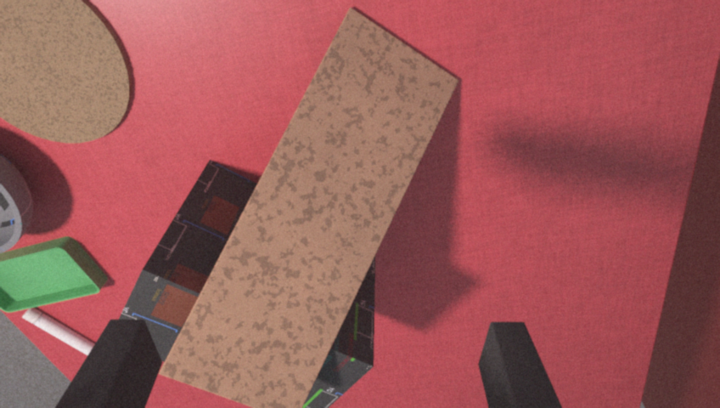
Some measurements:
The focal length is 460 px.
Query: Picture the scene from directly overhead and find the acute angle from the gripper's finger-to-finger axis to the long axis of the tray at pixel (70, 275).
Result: Approx. 18 deg.
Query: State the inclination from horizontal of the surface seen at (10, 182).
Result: Approx. 84 deg.
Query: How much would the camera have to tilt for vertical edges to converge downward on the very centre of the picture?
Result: Approx. 36 deg.
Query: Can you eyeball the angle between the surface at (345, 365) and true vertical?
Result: Approx. 90 deg.
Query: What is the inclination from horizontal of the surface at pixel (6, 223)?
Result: Approx. 51 deg.
